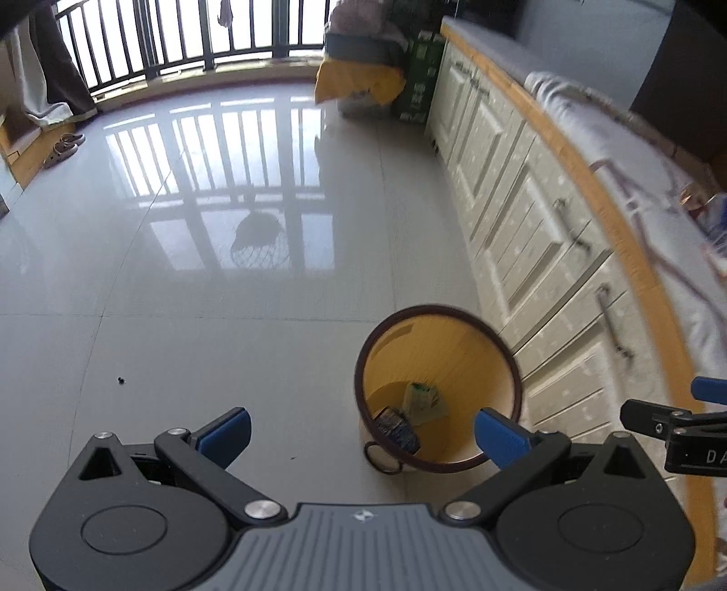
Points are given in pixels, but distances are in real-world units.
Q: How far is the point at (x=339, y=72) away from the point at (x=547, y=172)?
A: 39.2 inches.
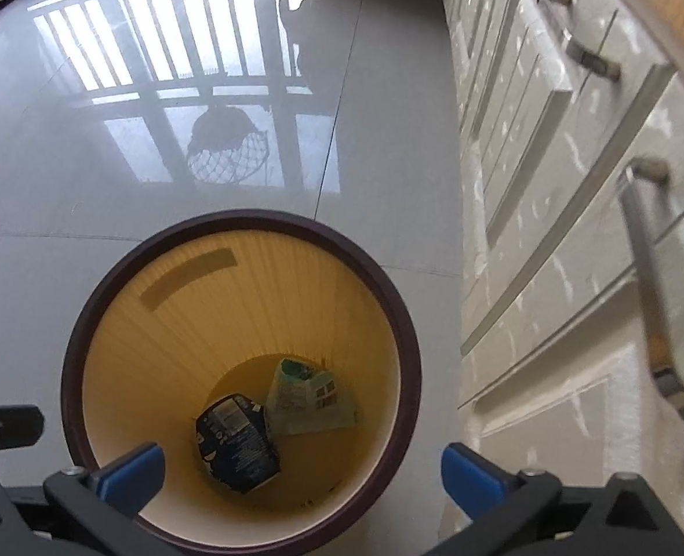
Q: How far is the point at (x=128, y=164) away from the point at (x=651, y=143)?
A: 30.1 inches.
